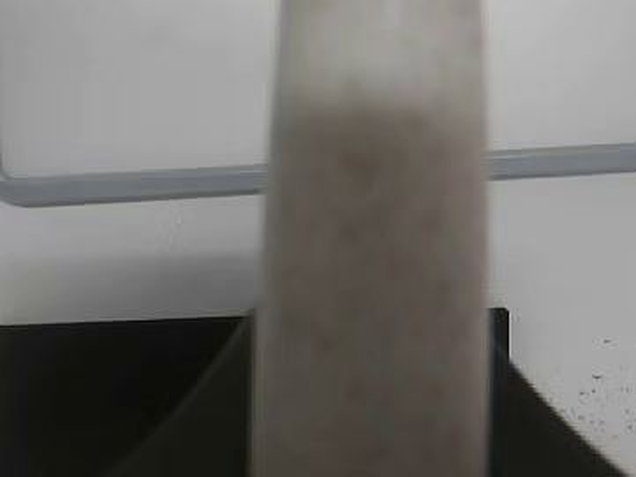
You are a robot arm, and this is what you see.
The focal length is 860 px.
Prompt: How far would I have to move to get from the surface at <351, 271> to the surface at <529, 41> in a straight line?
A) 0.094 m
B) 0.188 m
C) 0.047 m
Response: B) 0.188 m

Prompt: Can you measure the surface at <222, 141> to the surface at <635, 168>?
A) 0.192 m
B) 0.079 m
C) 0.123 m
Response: C) 0.123 m

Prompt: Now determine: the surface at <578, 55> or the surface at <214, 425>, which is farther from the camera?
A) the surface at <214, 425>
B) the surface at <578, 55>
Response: B) the surface at <578, 55>

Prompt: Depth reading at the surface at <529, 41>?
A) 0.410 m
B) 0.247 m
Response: B) 0.247 m

